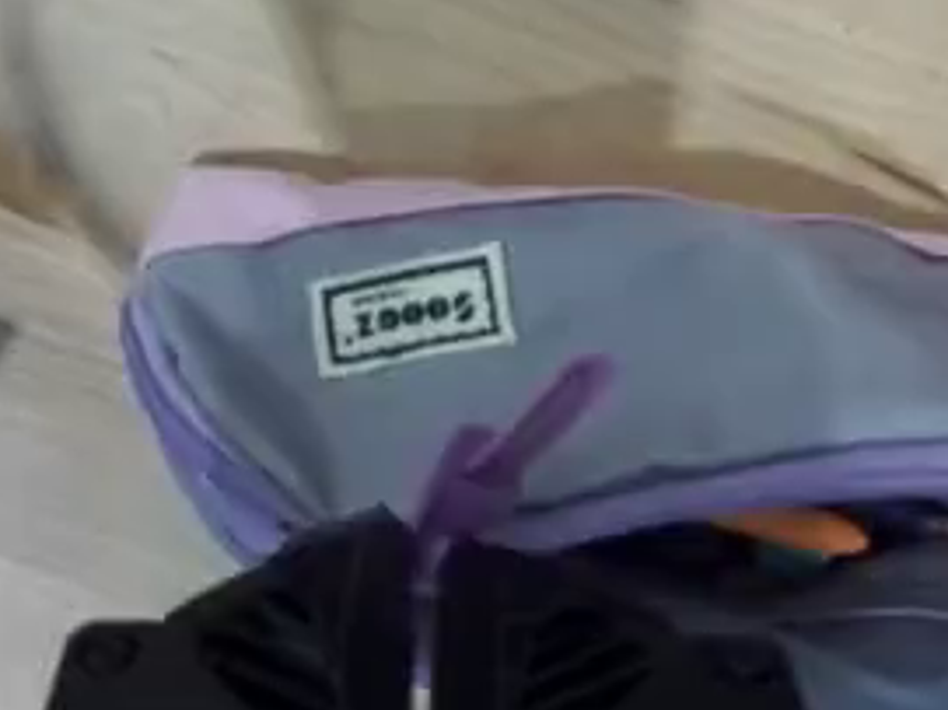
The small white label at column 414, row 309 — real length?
3.8 cm.
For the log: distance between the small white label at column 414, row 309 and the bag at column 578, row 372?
3.6 cm.
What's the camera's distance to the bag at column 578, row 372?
23.8 cm.
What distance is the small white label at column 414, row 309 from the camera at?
25.2 cm.
